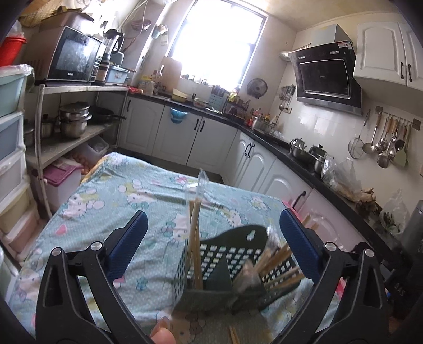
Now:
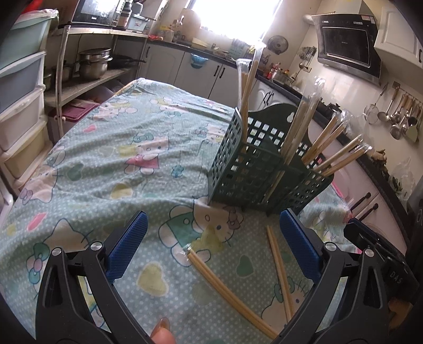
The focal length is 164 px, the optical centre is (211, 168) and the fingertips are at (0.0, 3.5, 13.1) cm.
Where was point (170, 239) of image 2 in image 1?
out of view
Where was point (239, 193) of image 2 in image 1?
[200, 306]
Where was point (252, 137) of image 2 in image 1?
[206, 262]
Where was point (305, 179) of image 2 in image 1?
[263, 296]
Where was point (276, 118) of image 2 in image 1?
[234, 238]
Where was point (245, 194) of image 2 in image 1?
[205, 307]
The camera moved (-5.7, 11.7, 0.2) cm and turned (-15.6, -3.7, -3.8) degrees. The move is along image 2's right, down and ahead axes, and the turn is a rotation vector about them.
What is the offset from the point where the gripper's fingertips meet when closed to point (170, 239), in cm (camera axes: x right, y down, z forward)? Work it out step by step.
Same point in image 1: out of view, so can't triangulate
Depth ≈ 16.8 cm
Right of the camera ≈ -4.6 cm
Down from the camera ≈ 8.0 cm
From the fingertips = (right, down, depth) − fingertips = (-4.6, 8.0, 16.8) − (0.0, 3.5, 13.1) = (-4.6, 4.5, 3.7) cm
Is that point where the fingertips would close? no
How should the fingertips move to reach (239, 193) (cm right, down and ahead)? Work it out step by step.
Same point in image 1: (200, 306)
Lens distortion: too large to triangulate
Depth ≈ 22.5 cm
Right of the camera ≈ 4.0 cm
Down from the camera ≈ 3.5 cm
From the fingertips = (right, down, depth) − fingertips = (4.0, 3.5, 22.5) − (0.0, 3.5, 13.1) = (4.0, 0.0, 9.4) cm
Is that point where the fingertips would close? no
